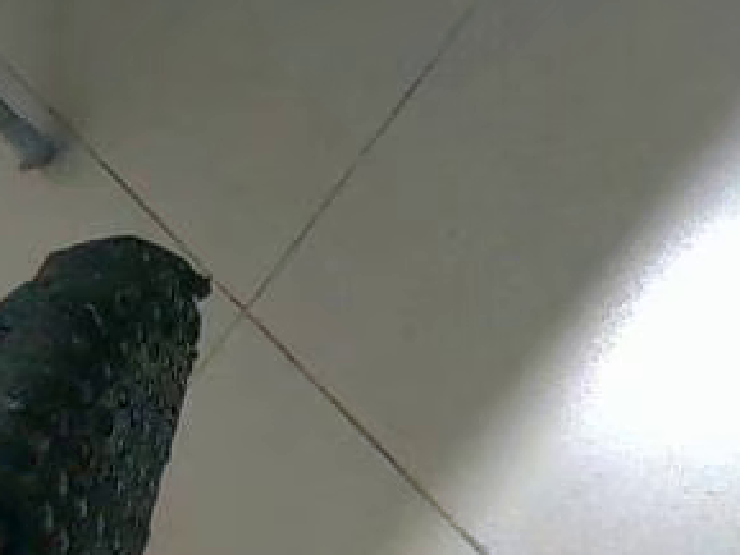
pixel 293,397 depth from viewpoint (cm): 54.7
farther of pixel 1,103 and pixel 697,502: pixel 1,103
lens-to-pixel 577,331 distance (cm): 48.2
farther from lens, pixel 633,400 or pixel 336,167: pixel 336,167
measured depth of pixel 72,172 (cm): 67.8
